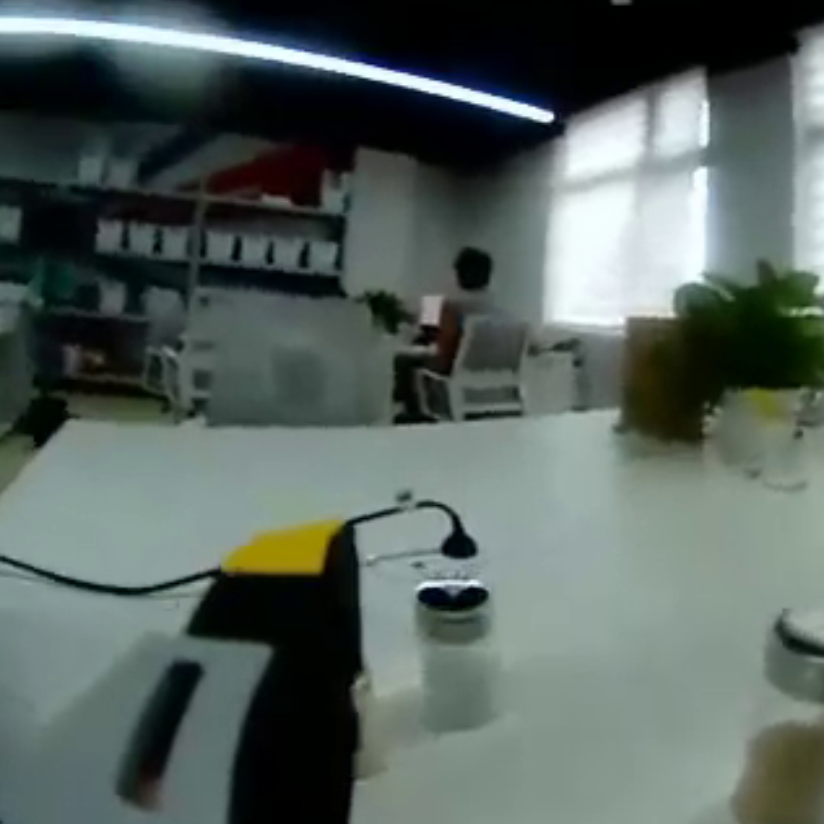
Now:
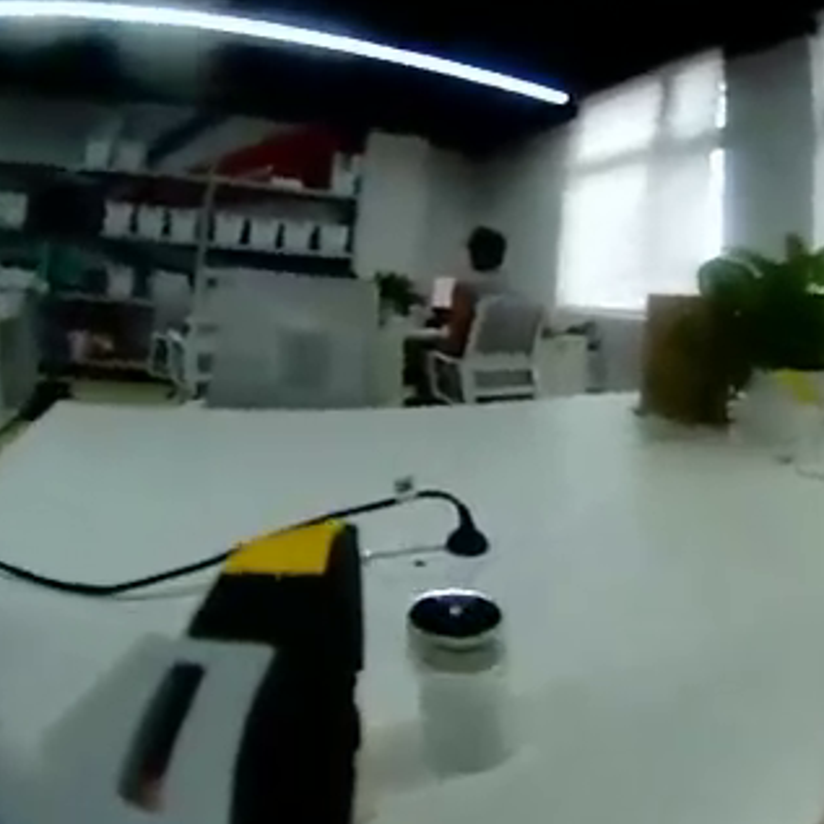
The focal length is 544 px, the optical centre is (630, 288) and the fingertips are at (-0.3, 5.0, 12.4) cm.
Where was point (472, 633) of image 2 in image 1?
[467, 607]
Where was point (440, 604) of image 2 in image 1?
[439, 590]
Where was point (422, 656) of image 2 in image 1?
[426, 629]
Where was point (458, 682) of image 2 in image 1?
[457, 653]
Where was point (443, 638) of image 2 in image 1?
[442, 612]
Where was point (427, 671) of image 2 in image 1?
[431, 644]
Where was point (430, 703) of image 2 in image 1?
[432, 676]
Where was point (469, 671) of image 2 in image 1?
[465, 642]
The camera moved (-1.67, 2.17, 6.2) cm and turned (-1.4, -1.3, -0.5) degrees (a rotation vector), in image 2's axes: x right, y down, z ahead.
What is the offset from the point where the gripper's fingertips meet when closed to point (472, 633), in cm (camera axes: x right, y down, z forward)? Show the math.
Same point in image 1: (467, 607)
Lens distortion: too large to triangulate
Depth ≈ 18.8 cm
Right of the camera ≈ -6.6 cm
Down from the camera ≈ 14.5 cm
Offset = (right, down, depth) - fingertips = (-6.6, 14.5, 18.8) - (-0.3, 5.0, 12.4) = (-6.3, 9.5, 6.4) cm
Between the fingers? no
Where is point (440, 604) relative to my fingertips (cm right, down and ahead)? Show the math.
Same point in image 1: (439, 590)
Lens distortion: too large to triangulate
Depth ≈ 20.4 cm
Right of the camera ≈ -8.5 cm
Down from the camera ≈ 14.2 cm
Offset = (right, down, depth) - fingertips = (-8.5, 14.2, 20.4) - (-0.3, 5.0, 12.4) = (-8.2, 9.2, 8.0) cm
Between the fingers? no
